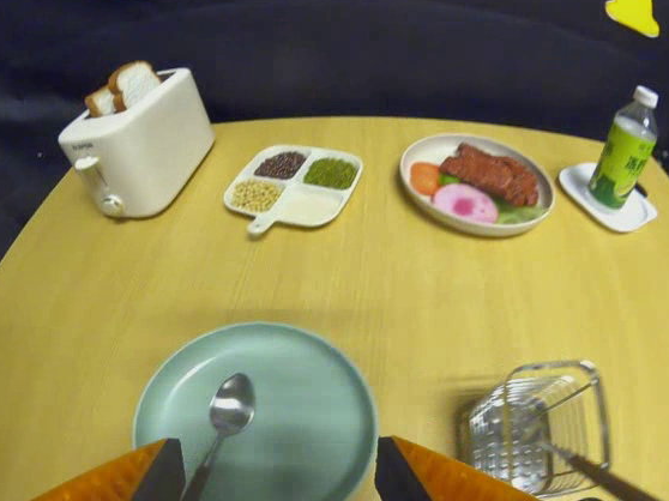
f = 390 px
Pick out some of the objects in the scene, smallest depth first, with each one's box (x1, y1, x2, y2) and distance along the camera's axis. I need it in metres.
1. metal wire basket: [458, 361, 611, 496], 0.243 m
2. brown meat: [440, 143, 537, 206], 0.392 m
3. bread slice: [109, 61, 162, 109], 0.418 m
4. white toaster: [59, 68, 213, 217], 0.430 m
5. white divided dish: [223, 145, 363, 236], 0.458 m
6. white bowl: [399, 133, 555, 237], 0.485 m

